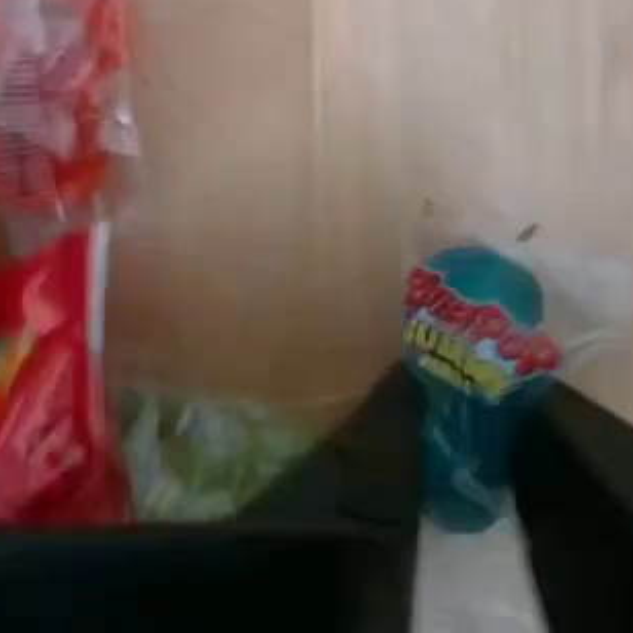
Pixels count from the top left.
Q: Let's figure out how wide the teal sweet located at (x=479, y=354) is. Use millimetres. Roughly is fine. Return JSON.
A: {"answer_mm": 16}
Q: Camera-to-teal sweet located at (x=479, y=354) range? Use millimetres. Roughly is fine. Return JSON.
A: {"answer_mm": 84}
